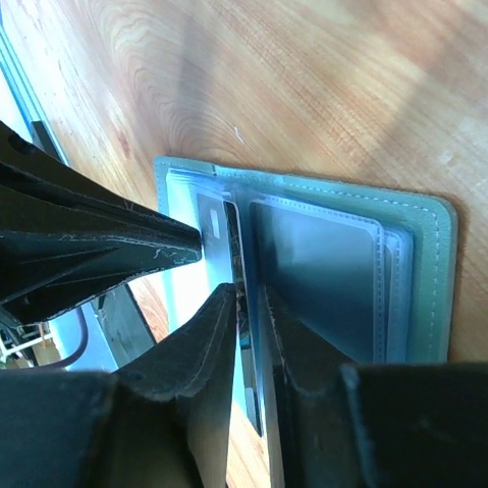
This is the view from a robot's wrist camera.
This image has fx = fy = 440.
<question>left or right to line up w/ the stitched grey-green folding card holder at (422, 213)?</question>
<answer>The side of the gripper that the stitched grey-green folding card holder at (422, 213) is on is the right.</answer>
